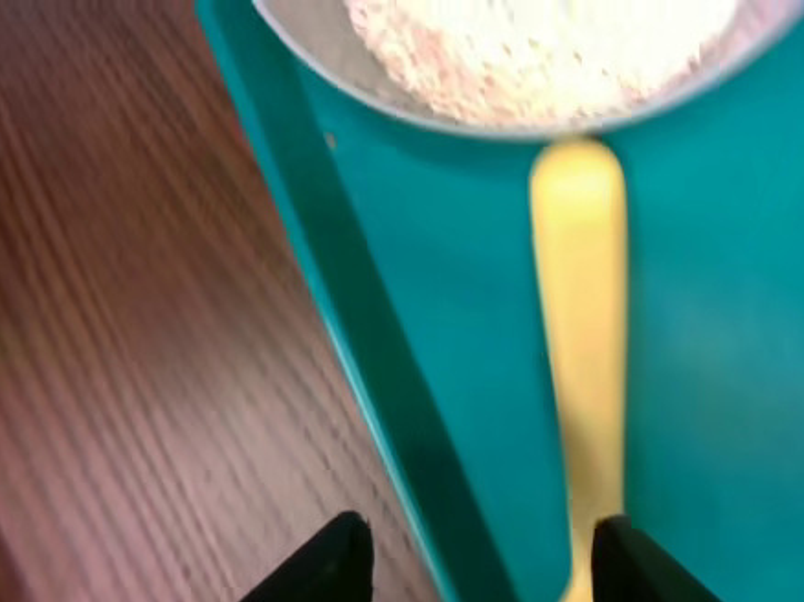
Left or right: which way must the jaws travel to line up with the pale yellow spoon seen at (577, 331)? Right.
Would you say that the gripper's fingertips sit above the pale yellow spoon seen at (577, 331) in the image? No.
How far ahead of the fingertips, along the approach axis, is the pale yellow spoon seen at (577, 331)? Roughly 5.7 cm.
